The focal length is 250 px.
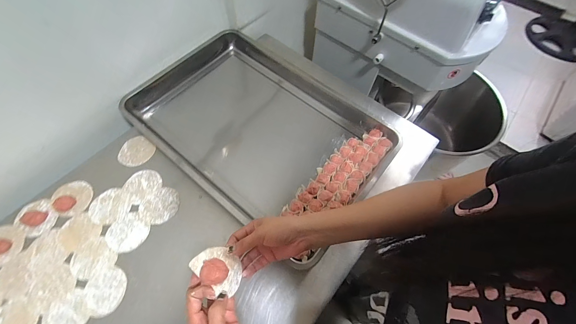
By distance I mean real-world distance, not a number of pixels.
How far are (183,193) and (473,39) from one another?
0.81 m

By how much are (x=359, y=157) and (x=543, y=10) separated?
7.405ft

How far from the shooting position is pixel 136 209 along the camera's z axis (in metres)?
0.54

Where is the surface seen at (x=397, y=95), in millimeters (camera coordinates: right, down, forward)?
(517, -315, 1193)

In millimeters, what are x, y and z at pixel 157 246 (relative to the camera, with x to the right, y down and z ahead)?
(-264, 171, 514)

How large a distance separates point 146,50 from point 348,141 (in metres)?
0.55

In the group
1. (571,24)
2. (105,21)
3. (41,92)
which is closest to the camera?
(105,21)

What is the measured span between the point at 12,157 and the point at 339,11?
1064 mm

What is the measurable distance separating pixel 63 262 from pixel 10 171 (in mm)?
545

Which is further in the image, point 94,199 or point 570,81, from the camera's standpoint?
point 570,81

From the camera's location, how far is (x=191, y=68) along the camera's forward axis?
0.70 metres

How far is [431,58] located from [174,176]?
0.72m

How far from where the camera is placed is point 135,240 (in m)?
0.51

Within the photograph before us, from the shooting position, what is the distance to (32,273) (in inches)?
18.89

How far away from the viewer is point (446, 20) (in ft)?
2.00

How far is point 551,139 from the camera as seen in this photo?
1315 millimetres

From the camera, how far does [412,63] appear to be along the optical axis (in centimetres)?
72.0

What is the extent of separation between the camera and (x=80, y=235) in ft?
1.68

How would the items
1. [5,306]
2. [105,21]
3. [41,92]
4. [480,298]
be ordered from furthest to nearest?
[41,92] → [105,21] → [5,306] → [480,298]

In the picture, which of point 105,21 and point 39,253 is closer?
point 39,253

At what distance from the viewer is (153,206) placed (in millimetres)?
545

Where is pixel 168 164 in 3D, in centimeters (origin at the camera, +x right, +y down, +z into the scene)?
(-27.7, 0.5, 58.8)

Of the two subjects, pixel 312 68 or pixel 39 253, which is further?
pixel 312 68
